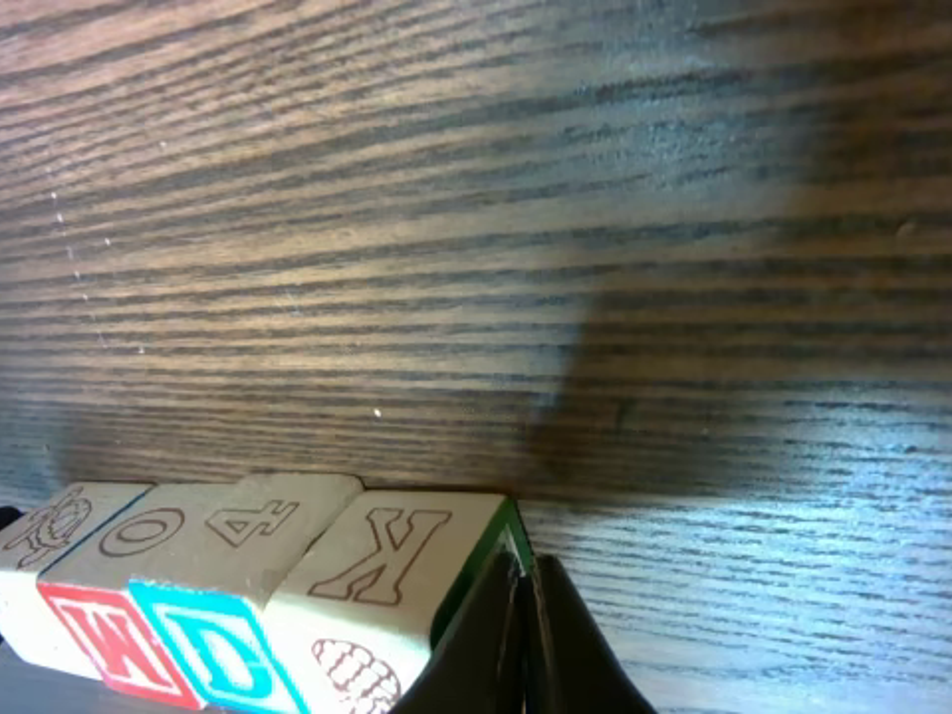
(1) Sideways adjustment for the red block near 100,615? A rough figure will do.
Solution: Left 3 inches
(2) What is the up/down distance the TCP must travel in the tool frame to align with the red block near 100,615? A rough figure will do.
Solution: Down 1 inch
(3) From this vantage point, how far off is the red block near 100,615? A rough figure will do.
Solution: About 5 inches
